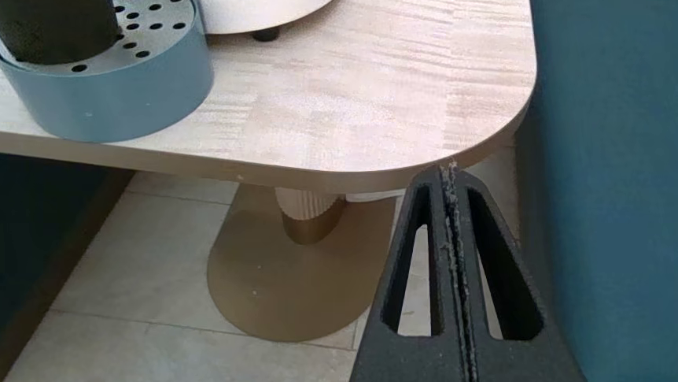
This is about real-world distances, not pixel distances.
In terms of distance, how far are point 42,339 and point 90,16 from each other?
0.872m

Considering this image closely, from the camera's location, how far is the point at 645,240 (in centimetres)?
55.5

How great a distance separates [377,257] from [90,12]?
820mm

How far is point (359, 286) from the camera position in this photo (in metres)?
0.995

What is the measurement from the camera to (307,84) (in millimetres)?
357

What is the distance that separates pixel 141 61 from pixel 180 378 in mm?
745

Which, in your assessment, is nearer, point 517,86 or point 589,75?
point 517,86

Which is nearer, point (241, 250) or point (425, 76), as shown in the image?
point (425, 76)

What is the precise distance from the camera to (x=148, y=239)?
1.115 m

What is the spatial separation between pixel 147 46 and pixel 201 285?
0.785 meters

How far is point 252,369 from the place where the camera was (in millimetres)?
907

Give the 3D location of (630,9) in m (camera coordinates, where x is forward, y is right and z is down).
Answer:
(0.911, 0.556, -0.348)

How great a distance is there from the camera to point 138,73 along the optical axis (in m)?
0.301

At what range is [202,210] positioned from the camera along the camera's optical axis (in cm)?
115.8

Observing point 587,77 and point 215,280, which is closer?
point 587,77

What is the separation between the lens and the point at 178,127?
0.331 metres

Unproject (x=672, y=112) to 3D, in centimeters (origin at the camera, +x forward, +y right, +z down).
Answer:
(70.9, 50.3, -12.0)
